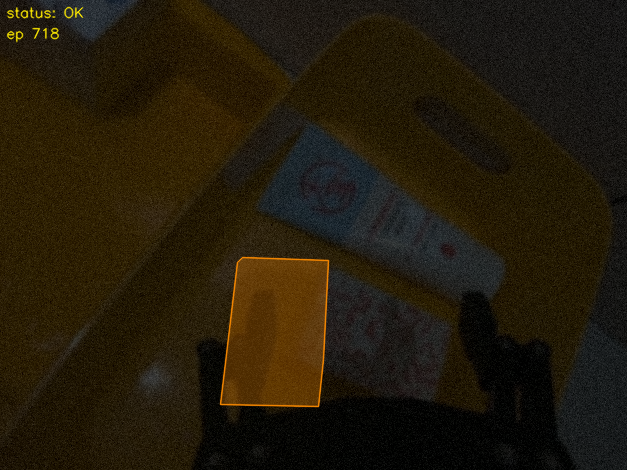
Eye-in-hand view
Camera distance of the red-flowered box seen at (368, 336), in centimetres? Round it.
28 centimeters
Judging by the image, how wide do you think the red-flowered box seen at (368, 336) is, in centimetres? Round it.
6 centimeters
